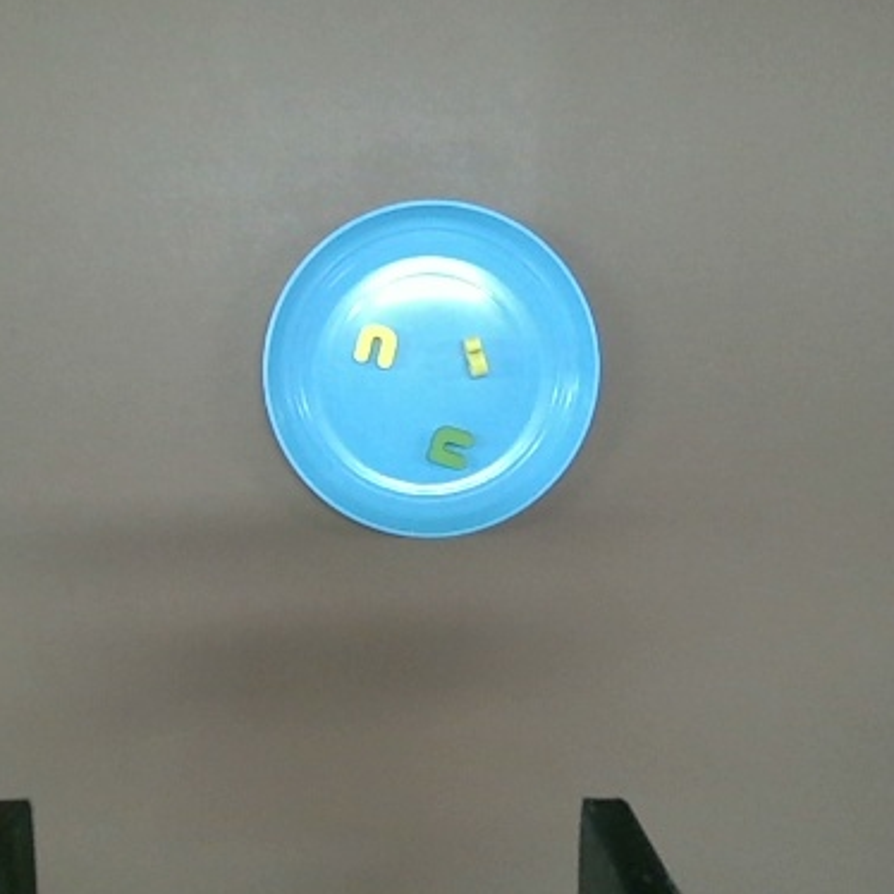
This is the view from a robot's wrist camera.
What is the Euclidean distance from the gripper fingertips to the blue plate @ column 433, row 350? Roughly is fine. It measures 17 inches.
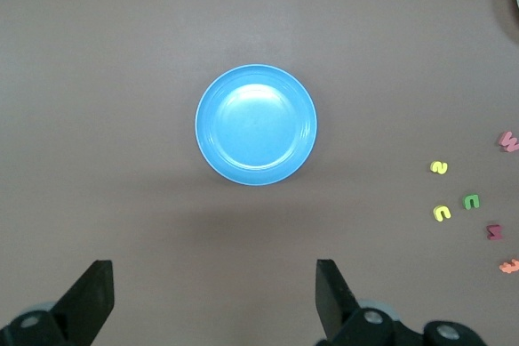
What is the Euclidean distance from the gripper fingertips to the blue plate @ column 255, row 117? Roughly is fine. It measures 17 inches.
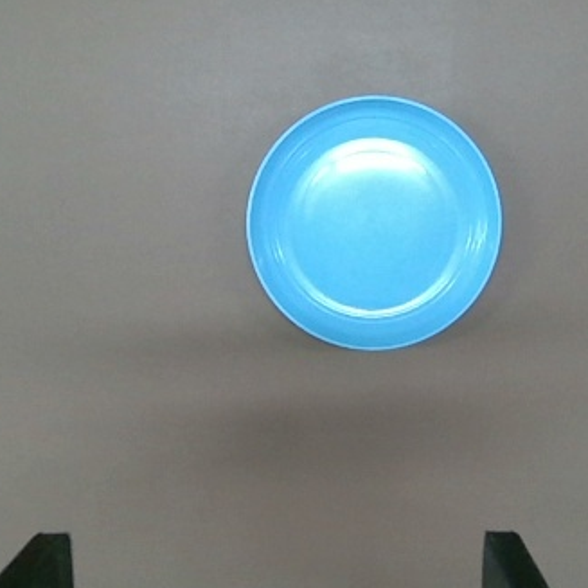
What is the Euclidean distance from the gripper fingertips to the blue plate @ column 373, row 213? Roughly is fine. It measures 16 inches.
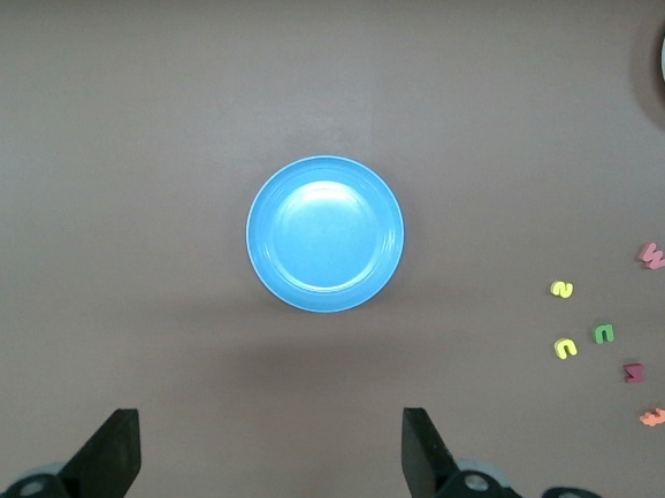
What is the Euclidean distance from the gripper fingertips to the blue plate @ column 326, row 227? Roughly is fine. It measures 17 inches.
